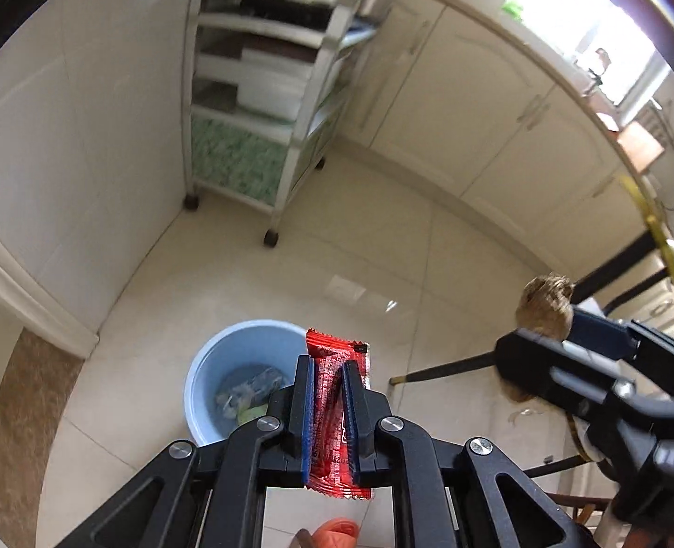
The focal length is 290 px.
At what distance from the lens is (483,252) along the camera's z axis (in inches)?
41.75

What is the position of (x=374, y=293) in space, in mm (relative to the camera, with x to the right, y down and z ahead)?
(102, 51, 805)

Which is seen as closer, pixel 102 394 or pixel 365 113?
pixel 102 394

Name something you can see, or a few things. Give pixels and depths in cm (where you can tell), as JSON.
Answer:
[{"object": "floor tiles", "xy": [348, 290], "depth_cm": 78.4}, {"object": "window", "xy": [572, 24]}]

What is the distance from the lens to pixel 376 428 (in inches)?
3.04

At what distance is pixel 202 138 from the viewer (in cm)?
60.8

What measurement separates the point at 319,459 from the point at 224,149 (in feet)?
2.275

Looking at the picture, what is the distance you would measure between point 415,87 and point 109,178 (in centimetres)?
86.9

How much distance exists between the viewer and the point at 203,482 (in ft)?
0.185

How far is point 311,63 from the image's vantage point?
426 millimetres

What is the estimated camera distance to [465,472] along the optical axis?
59mm

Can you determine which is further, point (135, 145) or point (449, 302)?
point (449, 302)

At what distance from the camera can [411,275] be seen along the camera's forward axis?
2.888 feet

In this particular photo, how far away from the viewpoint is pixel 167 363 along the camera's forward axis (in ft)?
1.896

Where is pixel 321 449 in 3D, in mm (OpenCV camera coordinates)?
(-5, 63, 94)

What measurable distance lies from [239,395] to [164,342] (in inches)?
9.27

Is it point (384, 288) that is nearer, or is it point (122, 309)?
point (122, 309)

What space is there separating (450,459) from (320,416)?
2.12 inches
